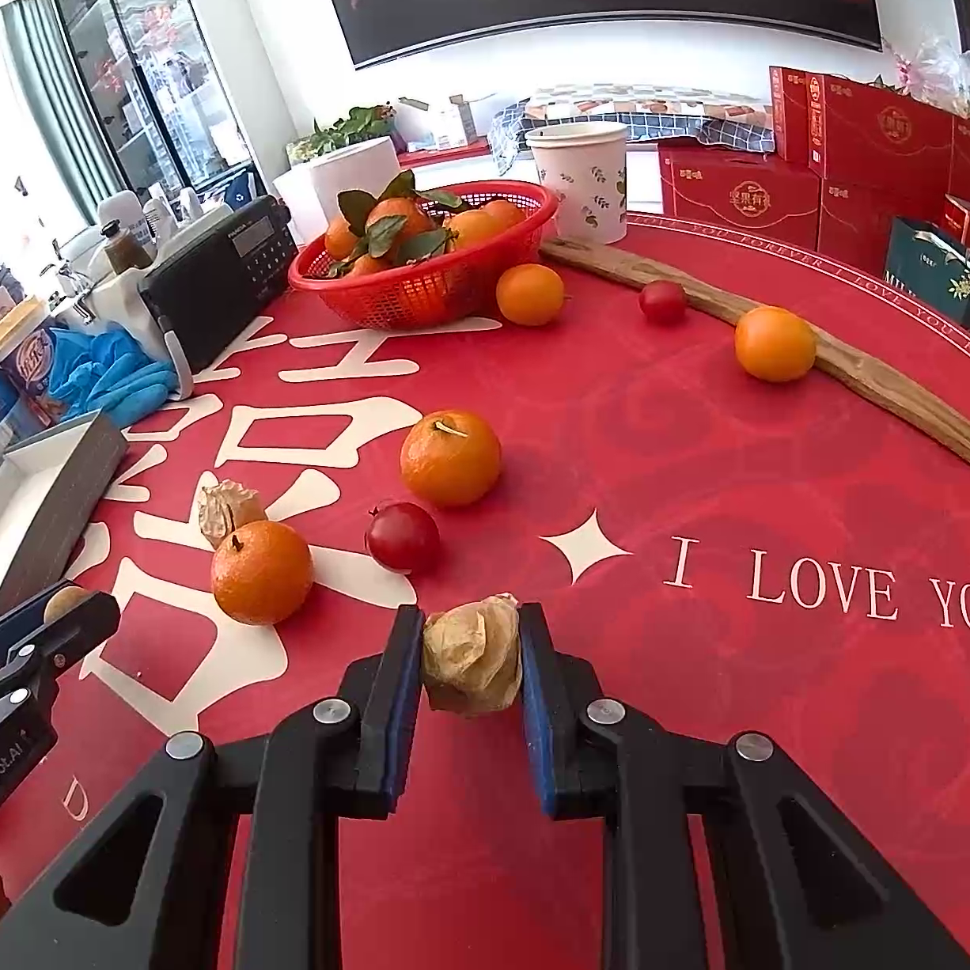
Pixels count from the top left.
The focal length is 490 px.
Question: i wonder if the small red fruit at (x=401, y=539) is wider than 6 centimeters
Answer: no

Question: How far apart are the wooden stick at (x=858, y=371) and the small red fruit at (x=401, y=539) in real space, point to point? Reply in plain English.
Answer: Looks like 20.4 centimeters.

